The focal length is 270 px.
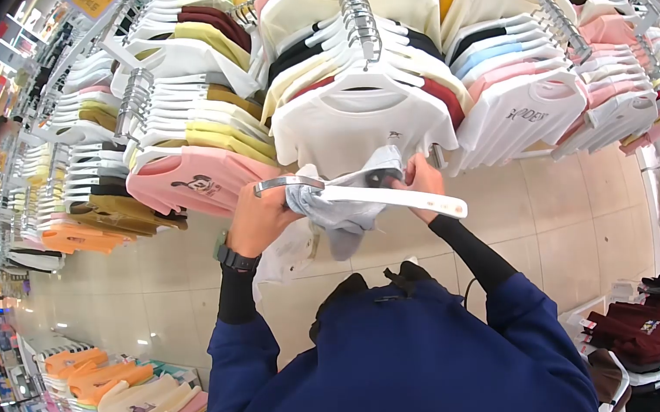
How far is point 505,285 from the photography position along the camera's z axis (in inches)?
14.35

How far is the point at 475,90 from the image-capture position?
536mm

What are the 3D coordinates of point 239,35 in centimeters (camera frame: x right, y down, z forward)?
(-28.3, -51.3, 65.1)

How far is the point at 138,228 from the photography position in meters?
1.09

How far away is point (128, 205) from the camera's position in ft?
2.60

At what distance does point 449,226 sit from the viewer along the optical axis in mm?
424

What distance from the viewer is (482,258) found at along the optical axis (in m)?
0.40

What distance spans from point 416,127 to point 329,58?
278mm

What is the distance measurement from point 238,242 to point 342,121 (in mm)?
392

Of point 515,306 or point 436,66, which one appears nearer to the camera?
point 515,306

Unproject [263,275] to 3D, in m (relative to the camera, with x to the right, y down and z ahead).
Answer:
(-0.114, 0.115, 0.427)

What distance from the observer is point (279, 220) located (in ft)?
1.07

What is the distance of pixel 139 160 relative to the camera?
56.6 cm

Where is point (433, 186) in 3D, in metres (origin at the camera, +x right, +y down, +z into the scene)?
(0.172, -0.033, 0.419)

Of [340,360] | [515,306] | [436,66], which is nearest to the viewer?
[340,360]

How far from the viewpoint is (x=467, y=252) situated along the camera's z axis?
411mm

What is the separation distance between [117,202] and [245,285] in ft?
2.46

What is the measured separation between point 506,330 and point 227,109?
77.2 cm

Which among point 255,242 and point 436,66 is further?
point 436,66

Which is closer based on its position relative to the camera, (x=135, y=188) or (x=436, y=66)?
(x=436, y=66)

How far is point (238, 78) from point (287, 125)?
9.97 inches

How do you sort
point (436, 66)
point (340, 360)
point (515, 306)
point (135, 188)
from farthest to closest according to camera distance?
point (135, 188)
point (436, 66)
point (515, 306)
point (340, 360)

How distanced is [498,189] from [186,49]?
188.0 centimetres
